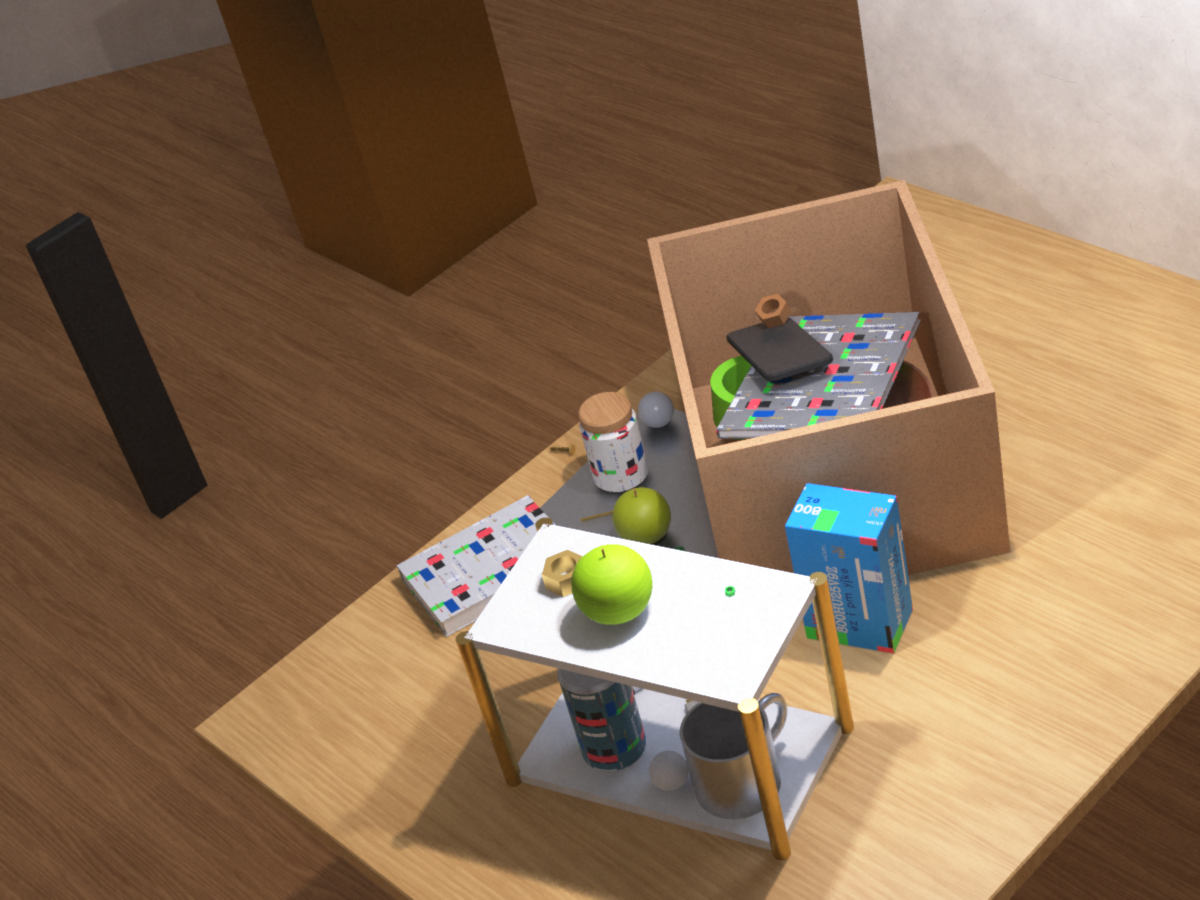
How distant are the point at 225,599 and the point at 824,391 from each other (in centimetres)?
152.7

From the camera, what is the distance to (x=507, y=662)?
212.1 centimetres

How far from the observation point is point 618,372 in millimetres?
3569

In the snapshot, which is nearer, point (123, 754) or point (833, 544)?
point (833, 544)

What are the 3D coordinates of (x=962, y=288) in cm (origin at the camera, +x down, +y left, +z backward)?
(-19.9, -44.7, -245.3)

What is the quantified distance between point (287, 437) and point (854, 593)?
72.49 inches

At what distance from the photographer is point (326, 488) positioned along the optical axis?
3486 millimetres

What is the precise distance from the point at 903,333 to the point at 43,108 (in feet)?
10.572

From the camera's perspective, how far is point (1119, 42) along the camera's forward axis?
7.369ft

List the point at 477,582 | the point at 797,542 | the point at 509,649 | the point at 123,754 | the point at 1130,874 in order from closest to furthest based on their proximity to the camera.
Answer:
1. the point at 509,649
2. the point at 797,542
3. the point at 477,582
4. the point at 1130,874
5. the point at 123,754

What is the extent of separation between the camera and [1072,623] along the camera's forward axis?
200.1 centimetres

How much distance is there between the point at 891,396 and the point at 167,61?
3131mm

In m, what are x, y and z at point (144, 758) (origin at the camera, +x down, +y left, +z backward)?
(0.476, 0.703, -3.072)

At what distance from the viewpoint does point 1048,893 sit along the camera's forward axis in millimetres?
2557

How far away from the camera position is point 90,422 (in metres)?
3.783

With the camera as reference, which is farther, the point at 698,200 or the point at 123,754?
the point at 698,200

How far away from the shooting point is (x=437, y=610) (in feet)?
7.115

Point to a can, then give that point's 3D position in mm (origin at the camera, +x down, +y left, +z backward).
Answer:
(603, 720), at (259, -3, -1908)
